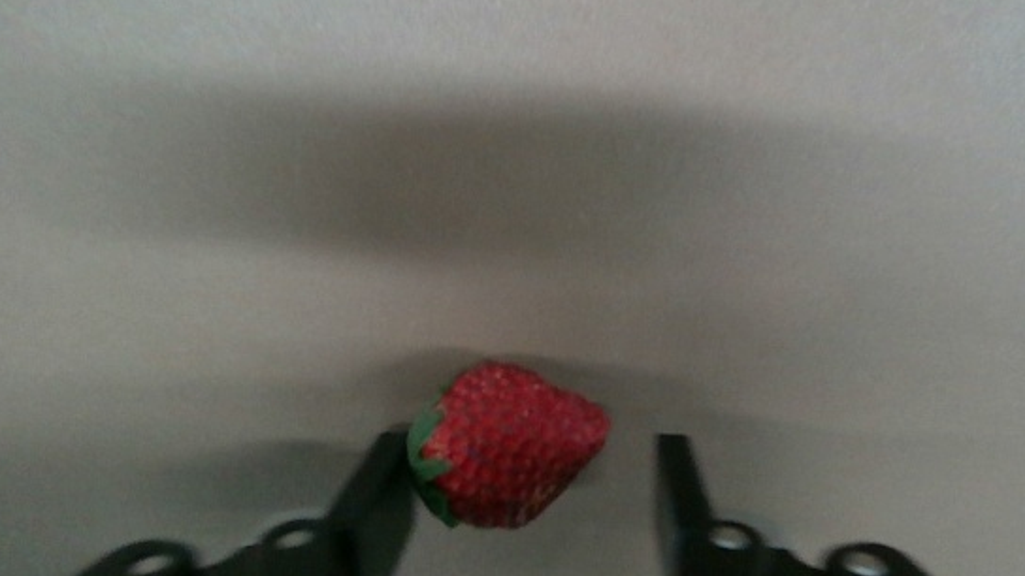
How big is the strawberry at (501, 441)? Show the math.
Real size ≈ 3.4 cm
Opposite edges: (434, 512), (555, 386)
Apparent size = √((555 − 434)² + (512 − 386)²) = 175 px
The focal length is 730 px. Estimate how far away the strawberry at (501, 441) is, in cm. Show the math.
Distance from the camera = focal length × real size / apparent size = 730 × 3.4 / 175 = 14.2 cm
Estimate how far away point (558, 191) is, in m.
0.152
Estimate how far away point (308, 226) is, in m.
0.144
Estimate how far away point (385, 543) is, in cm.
14.0
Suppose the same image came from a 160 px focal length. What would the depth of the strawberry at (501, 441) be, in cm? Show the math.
Distance from the camera = focal length × real size / apparent size = 160 × 3.4 / 175 = 3.1 cm
